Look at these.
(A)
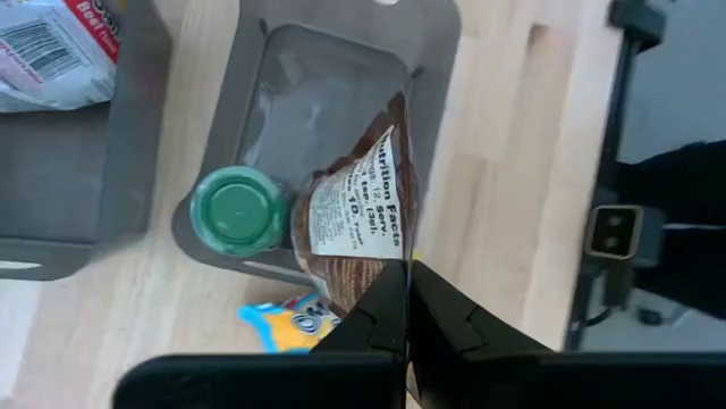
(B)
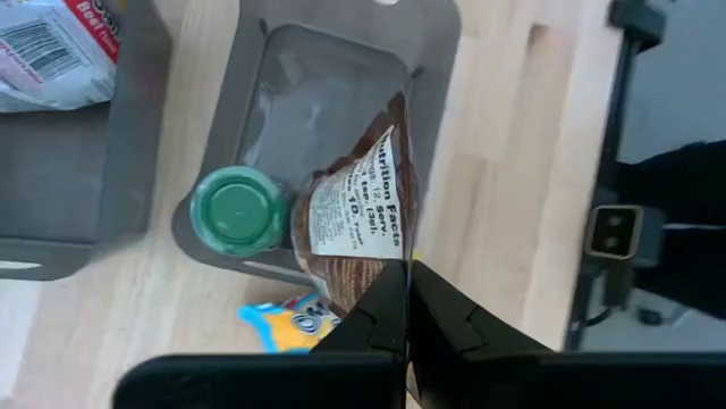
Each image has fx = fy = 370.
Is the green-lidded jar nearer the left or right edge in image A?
left
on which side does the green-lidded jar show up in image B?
left
